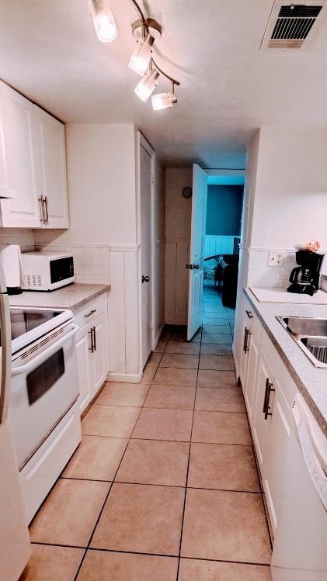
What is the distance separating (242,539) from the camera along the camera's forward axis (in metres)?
1.41

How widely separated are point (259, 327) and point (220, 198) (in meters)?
5.95

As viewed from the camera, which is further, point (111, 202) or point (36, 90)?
point (111, 202)

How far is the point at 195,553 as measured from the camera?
1.35 m

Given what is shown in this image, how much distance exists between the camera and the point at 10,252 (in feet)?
7.56

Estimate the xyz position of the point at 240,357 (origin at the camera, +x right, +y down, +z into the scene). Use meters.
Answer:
(0.71, 0.63, 2.91)

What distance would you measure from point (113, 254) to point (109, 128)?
977 mm

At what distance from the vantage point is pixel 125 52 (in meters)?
1.60

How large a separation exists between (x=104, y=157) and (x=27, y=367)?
1963 mm

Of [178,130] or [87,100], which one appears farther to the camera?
[178,130]

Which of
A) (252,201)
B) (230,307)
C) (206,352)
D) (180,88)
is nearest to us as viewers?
(180,88)

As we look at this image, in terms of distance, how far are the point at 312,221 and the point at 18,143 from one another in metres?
2.18

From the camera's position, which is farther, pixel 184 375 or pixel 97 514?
pixel 184 375

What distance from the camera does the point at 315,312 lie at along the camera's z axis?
1.87m

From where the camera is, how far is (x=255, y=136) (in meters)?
2.80

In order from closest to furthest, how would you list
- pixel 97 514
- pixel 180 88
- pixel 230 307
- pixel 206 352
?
pixel 97 514
pixel 180 88
pixel 206 352
pixel 230 307

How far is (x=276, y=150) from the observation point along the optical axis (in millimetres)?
2587

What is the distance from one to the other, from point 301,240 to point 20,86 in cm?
220

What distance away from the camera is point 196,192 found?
3590mm

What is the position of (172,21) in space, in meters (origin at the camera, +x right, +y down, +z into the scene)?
(0.04, -1.03, 1.35)

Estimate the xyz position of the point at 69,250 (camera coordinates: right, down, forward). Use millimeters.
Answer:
(-809, -334, 2937)

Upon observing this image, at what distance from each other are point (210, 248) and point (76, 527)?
263 inches

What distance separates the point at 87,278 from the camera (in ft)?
9.64
